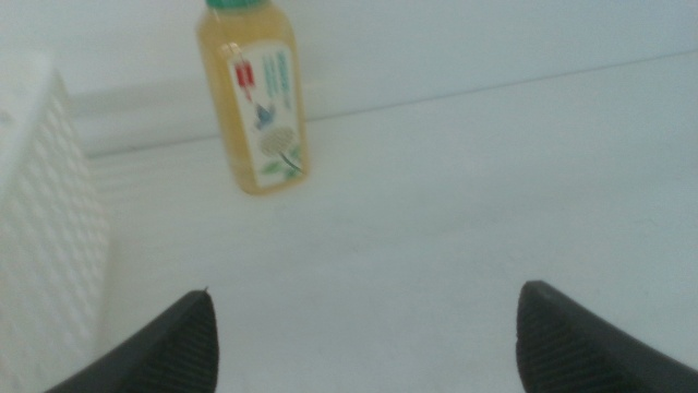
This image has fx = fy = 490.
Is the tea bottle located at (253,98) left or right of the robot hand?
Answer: Left
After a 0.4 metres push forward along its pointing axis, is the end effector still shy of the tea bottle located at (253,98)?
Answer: No
